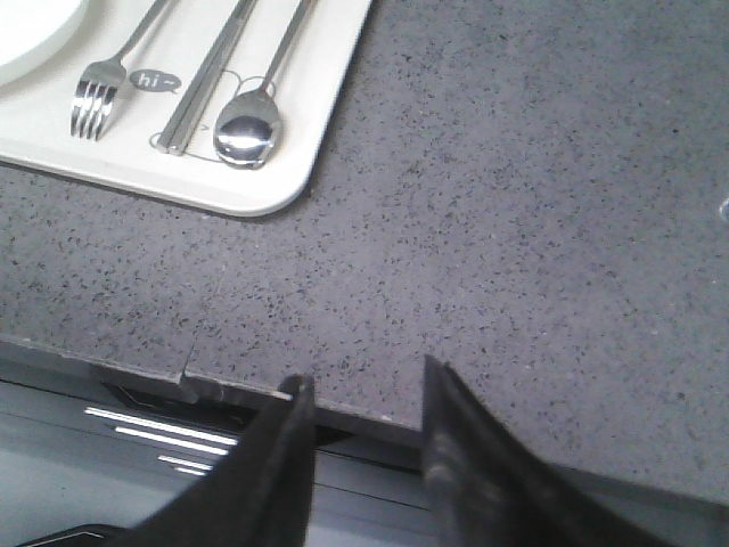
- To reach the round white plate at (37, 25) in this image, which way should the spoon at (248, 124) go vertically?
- Up.
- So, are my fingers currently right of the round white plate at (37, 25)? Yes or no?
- Yes.
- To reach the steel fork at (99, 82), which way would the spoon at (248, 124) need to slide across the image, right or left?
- Left.
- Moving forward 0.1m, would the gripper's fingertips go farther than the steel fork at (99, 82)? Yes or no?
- No.
